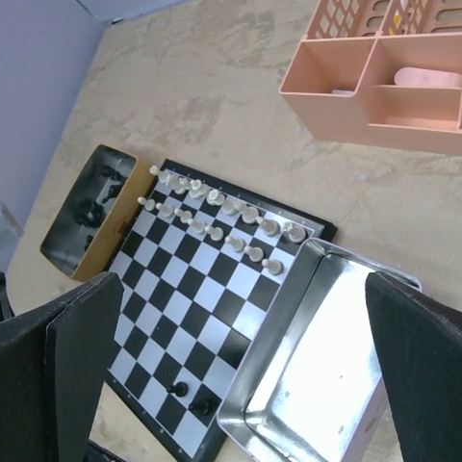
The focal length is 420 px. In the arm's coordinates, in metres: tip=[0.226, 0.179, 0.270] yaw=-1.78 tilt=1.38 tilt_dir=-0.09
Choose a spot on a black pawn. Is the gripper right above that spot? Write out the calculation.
Black pawn: pixel (177, 389)
Going straight down, the gripper lands at: (412, 369)
Error right in the picture ≈ -0.233 m
Error up in the picture ≈ -0.005 m
Picture right, in the arm's axes = (cos(yaw), sin(yaw)) = (cos(-1.78), sin(-1.78)) = (-0.208, -0.978)
Picture up, in the arm's axes = (-sin(yaw), cos(yaw)) = (0.978, -0.208)
Move = error right × picture right + error up × picture up = -0.233 × (-0.208, -0.978) + (-0.005) × (0.978, -0.208) = (0.044, 0.229) m
Target = tip + move = (0.226, 0.179) + (0.044, 0.229) = (0.270, 0.408) m
Length of the move = √(0.044² + 0.229²) = 0.233 m
Lined up (within 0.02 m)? 0.233 ≥ 0.02, so no
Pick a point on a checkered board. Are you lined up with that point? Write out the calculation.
Checkered board: pixel (197, 297)
Going straight down, the gripper lands at: (412, 369)
Error right in the picture ≈ -0.214 m
Error up in the picture ≈ 0.093 m
Picture right, in the arm's axes = (cos(yaw), sin(yaw)) = (cos(-1.78), sin(-1.78)) = (-0.208, -0.978)
Picture up, in the arm's axes = (-sin(yaw), cos(yaw)) = (0.978, -0.208)
Move = error right × picture right + error up × picture up = -0.214 × (-0.208, -0.978) + 0.093 × (0.978, -0.208) = (0.135, 0.190) m
Target = tip + move = (0.226, 0.179) + (0.135, 0.190) = (0.361, 0.369) m
Length of the move = √(0.135² + 0.190²) = 0.233 m
Lined up (within 0.02 m)? 0.233 ≥ 0.02, so no
